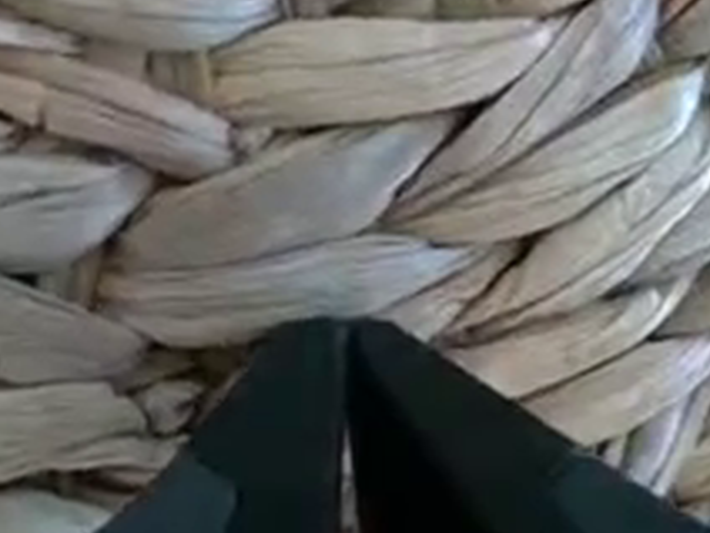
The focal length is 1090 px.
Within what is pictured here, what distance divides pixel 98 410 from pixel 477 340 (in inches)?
1.59

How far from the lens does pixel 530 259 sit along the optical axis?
114 mm

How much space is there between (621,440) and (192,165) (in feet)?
0.21

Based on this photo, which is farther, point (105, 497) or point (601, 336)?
point (601, 336)

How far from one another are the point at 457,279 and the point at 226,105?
0.03 meters

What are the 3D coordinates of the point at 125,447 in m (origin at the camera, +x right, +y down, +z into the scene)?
(-0.021, 0.016, 0.099)

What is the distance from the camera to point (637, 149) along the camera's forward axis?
0.371 ft

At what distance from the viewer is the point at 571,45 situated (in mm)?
105

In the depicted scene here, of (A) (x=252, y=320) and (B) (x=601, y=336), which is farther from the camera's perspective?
(B) (x=601, y=336)

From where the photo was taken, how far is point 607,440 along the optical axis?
128 mm

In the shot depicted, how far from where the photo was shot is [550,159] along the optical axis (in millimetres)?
109

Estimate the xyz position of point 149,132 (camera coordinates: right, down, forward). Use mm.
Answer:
(-17, -11, 89)

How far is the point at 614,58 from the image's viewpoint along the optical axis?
108 millimetres

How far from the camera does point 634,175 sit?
0.380ft

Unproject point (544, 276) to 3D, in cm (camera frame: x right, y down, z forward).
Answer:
(1.9, 0.1, 11.5)

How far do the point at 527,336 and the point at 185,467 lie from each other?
5.5 cm

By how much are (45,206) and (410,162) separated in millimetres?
34

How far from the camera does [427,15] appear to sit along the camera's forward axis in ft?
0.32

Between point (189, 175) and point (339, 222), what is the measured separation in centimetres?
1.5

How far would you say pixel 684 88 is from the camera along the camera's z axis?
0.11 m
